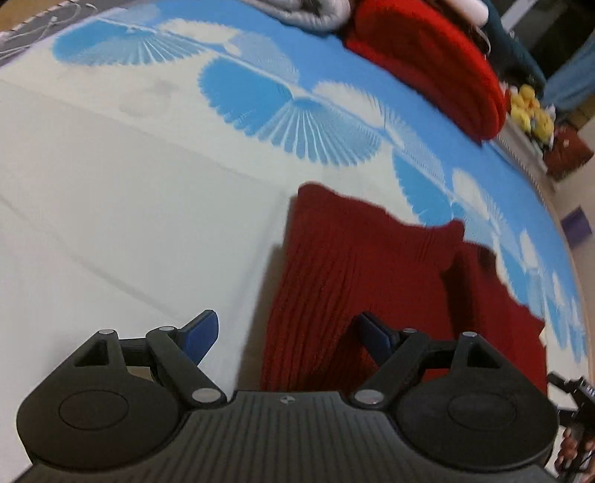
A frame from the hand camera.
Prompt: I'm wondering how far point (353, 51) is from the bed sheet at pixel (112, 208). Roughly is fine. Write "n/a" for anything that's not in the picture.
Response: 722 mm

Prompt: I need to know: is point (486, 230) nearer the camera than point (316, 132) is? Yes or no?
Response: No

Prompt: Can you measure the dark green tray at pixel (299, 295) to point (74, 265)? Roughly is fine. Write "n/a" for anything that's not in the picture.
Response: n/a

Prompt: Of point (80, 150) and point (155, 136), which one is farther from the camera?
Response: Point (155, 136)

